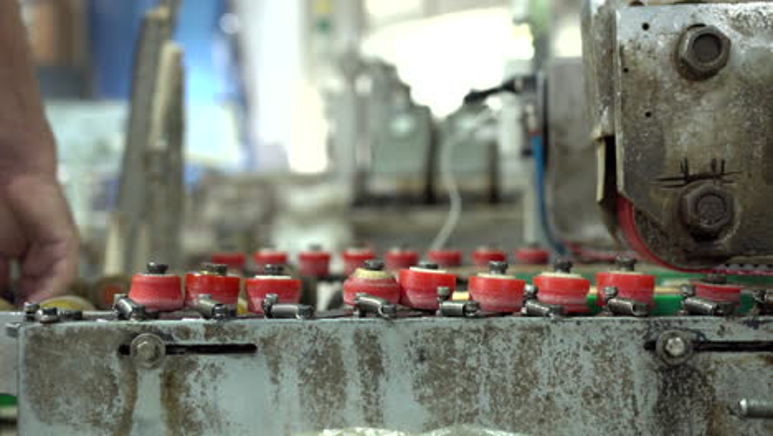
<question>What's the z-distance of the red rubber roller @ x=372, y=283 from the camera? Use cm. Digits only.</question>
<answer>96.6</answer>
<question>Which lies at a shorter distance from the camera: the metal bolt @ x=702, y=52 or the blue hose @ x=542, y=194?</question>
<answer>metal bolt</answer>
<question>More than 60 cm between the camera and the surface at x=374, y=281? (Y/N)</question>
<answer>Y</answer>
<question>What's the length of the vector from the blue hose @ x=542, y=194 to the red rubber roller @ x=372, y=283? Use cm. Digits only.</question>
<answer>61.6</answer>
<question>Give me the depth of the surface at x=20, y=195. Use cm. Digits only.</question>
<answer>119.3</answer>
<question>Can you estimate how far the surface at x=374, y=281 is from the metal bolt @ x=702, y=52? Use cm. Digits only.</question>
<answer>32.1</answer>
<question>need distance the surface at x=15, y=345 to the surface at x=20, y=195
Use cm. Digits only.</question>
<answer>31.6</answer>
